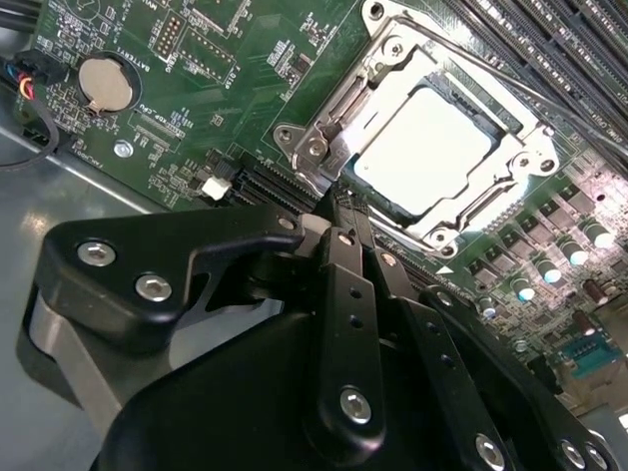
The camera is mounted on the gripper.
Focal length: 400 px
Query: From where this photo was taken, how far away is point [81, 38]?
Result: About 14.4 centimetres
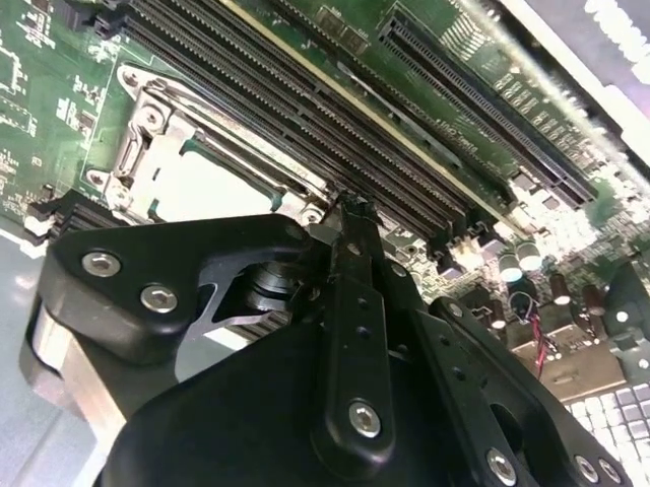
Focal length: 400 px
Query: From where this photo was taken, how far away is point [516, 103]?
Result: About 12.4 centimetres
